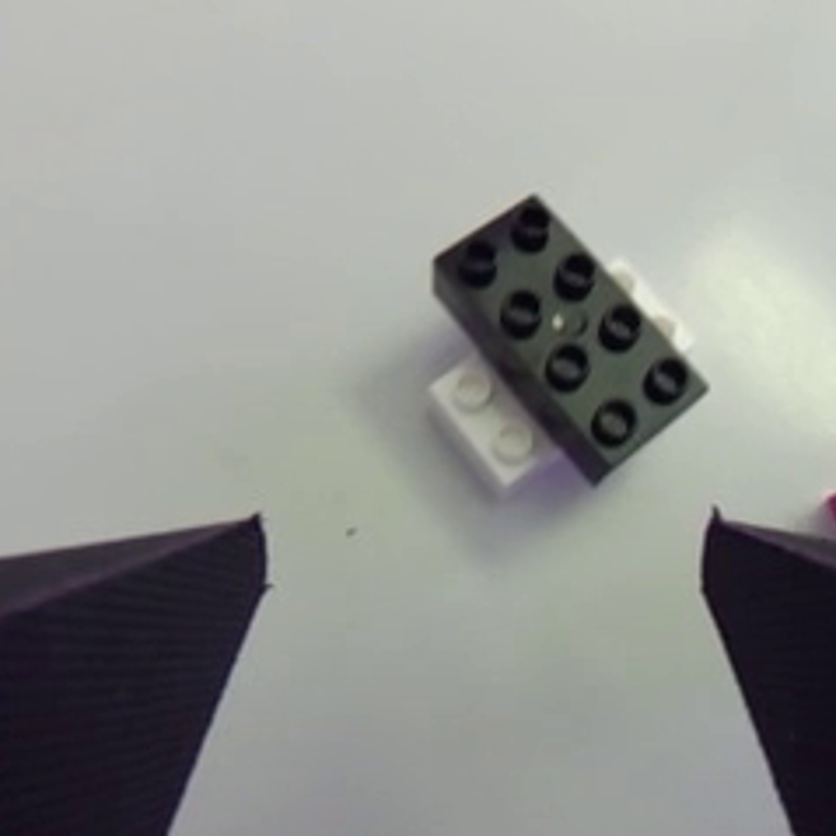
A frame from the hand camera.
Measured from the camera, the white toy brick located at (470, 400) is 7.6 inches away.
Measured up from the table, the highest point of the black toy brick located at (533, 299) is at 1.7 inches.
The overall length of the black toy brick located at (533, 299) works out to 2.4 inches.
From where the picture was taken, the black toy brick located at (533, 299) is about 7.1 inches away.
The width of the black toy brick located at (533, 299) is 1.4 inches.
